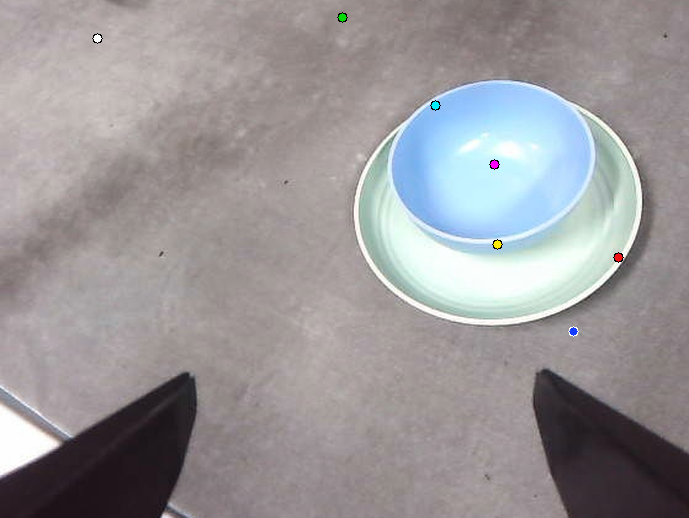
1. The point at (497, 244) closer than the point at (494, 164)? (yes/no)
yes
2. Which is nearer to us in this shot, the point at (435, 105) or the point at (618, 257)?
The point at (618, 257), by the look of it.
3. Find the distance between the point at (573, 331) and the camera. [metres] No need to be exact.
Maybe 0.36m.
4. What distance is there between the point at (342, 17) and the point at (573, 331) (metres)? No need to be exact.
It comes to 0.39m.
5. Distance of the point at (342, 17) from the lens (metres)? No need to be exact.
Roughly 0.57m from the viewpoint.
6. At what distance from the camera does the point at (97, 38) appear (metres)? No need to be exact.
About 0.65m from the camera.
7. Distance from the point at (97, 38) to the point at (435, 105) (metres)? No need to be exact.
0.45m
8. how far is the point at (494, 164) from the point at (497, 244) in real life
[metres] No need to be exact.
Looks like 0.11m.
